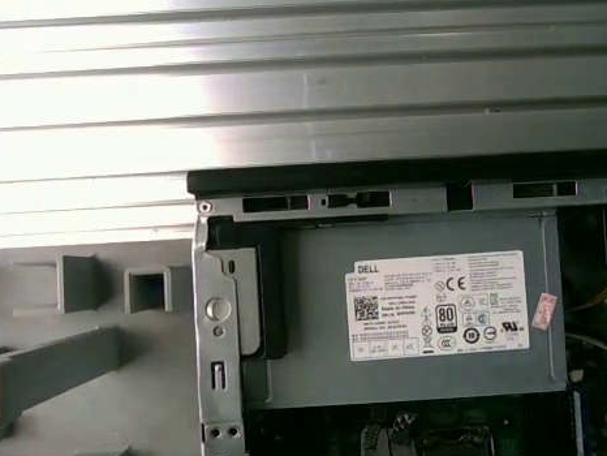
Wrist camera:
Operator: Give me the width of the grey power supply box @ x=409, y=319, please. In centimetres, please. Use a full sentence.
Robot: From the image, the width of the grey power supply box @ x=409, y=319 is estimated at 7.8 centimetres.
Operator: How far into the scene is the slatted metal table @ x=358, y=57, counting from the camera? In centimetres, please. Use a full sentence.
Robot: The slatted metal table @ x=358, y=57 has a depth from the camera of 38.3 centimetres.
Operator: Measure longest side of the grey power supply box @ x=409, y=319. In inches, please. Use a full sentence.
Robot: At full length, the grey power supply box @ x=409, y=319 measures close to 4.7 inches.
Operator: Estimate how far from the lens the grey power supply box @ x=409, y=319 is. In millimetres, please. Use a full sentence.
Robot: Along the camera's viewing axis, the grey power supply box @ x=409, y=319 is 221 millimetres out.
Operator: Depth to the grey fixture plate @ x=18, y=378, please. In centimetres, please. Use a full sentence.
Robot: The camera is separated from the grey fixture plate @ x=18, y=378 by 24.6 centimetres.
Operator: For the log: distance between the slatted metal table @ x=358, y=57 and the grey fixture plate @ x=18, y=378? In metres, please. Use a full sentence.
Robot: Measured in 3D, the distance from the slatted metal table @ x=358, y=57 to the grey fixture plate @ x=18, y=378 is 0.296 metres.
